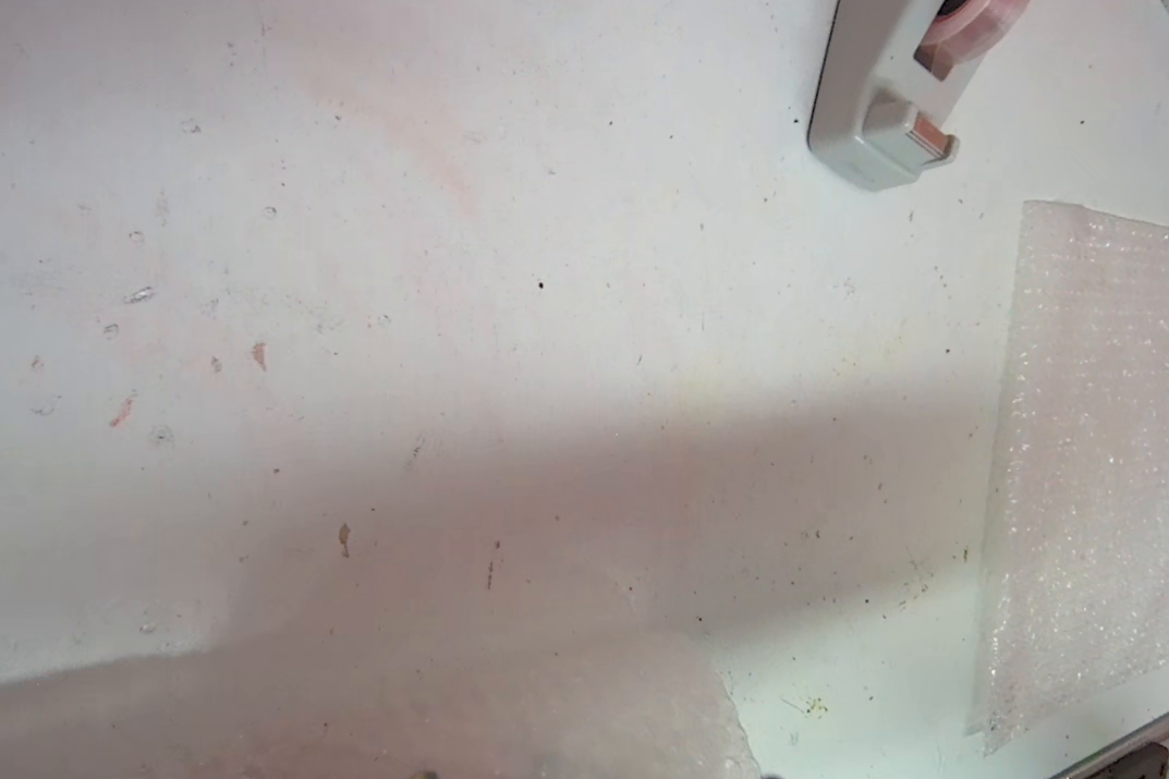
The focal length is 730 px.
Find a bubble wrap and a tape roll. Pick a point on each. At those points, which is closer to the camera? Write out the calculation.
Bubble wrap: pixel (1146, 409), depth ≈ 49.8 cm
Tape roll: pixel (972, 27), depth ≈ 28.9 cm
Comparison: 28.9 < 49.8
Closer: tape roll
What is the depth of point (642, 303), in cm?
28.9
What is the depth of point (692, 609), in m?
0.324
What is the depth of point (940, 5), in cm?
29.3
